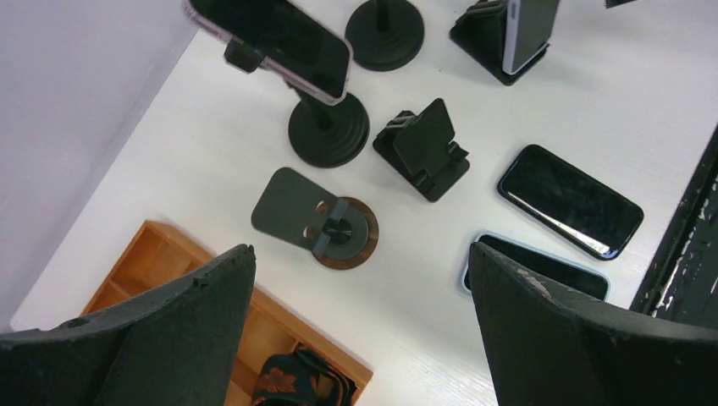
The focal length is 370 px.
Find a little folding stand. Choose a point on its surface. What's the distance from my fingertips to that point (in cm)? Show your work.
Where the fingertips would meet: at (359, 250), depth ≈ 14.9 cm
Little folding stand: at (415, 145), depth ≈ 38.4 cm
Ahead = object depth - fingertip depth = 38.4 - 14.9 = 23.5 cm
Right of the fingertips ≈ 5.5 cm
Down from the fingertips ≈ -8.0 cm
Distance = √(ahead² + right² + down²) = √(23.5² + 5.5² + (-8.0)²) = 25.4 cm
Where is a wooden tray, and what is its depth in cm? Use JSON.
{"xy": [160, 255], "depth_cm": 50.5}
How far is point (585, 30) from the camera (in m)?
0.467
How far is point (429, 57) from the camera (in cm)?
49.9
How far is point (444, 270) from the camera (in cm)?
44.0
